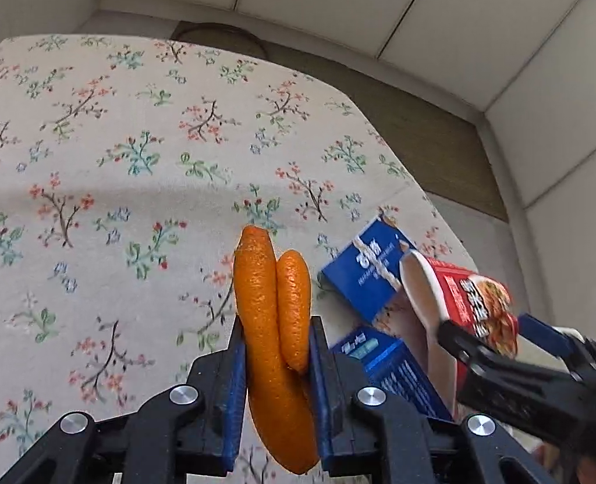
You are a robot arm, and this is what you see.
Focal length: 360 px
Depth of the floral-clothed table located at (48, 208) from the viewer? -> Depth: 8.4 in.
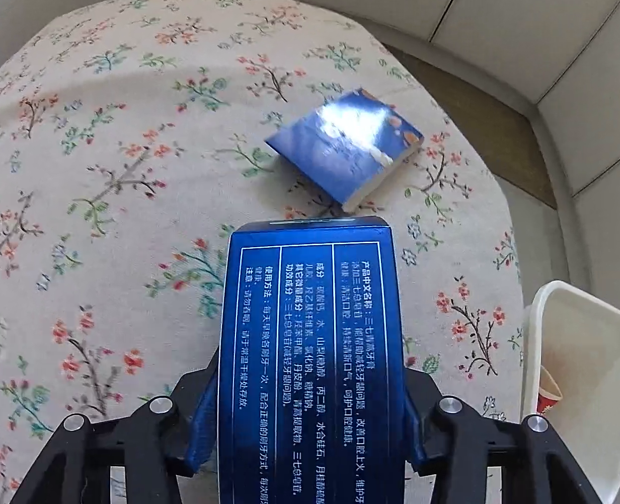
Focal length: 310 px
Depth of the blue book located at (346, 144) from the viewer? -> Depth: 6.4 in.
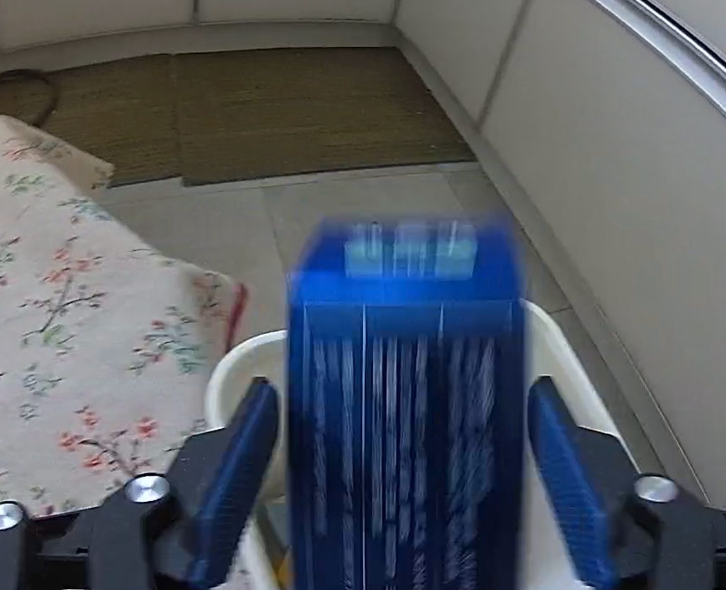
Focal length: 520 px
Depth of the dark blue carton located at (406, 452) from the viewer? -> Depth: 3.5 in.
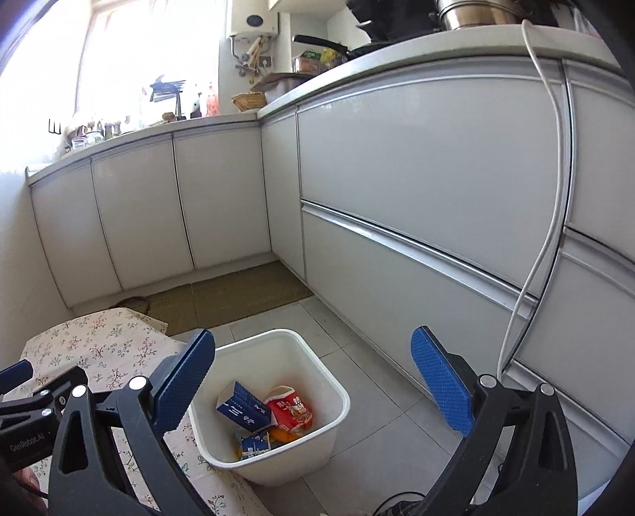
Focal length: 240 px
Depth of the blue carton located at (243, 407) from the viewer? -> Depth: 15.4 in.
